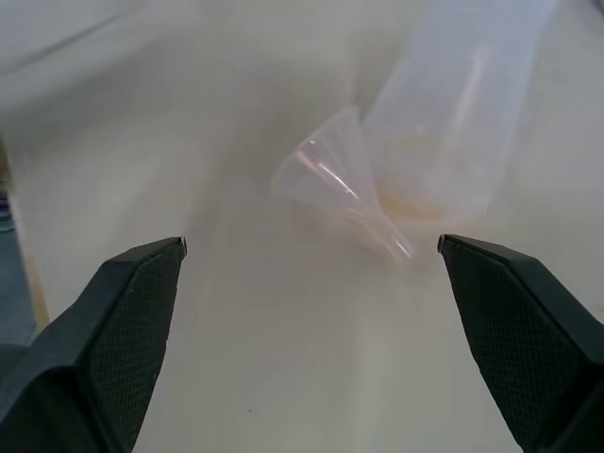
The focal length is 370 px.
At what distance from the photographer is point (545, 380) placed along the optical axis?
0.203 feet

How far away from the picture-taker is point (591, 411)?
0.181ft

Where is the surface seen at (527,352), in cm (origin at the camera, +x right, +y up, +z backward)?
(4.1, -2.3, -6.6)

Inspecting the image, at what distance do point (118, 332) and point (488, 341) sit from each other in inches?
2.84

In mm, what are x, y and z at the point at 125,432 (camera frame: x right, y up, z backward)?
(-30, -36, -65)

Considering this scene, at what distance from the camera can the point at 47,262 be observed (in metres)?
0.187

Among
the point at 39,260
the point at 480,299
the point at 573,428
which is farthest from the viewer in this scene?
the point at 39,260

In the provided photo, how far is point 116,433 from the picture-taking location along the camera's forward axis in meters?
0.062

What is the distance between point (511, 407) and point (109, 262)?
8.3 centimetres

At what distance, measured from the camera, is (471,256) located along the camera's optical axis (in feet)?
0.282

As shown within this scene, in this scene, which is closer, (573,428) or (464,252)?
(573,428)

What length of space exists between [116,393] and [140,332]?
1.2cm

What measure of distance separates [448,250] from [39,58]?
1.127ft

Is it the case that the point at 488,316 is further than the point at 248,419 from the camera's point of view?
No

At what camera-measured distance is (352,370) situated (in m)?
0.143

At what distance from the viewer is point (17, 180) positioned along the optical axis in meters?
0.219

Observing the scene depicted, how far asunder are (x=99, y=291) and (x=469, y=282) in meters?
0.078

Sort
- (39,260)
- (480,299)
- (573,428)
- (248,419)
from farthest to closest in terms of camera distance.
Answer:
1. (39,260)
2. (248,419)
3. (480,299)
4. (573,428)

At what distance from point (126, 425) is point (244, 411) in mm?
59

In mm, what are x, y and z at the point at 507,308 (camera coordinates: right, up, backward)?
(41, -16, -71)

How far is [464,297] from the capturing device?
0.291 ft

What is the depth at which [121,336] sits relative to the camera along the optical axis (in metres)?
0.064

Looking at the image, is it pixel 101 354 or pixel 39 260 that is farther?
pixel 39 260
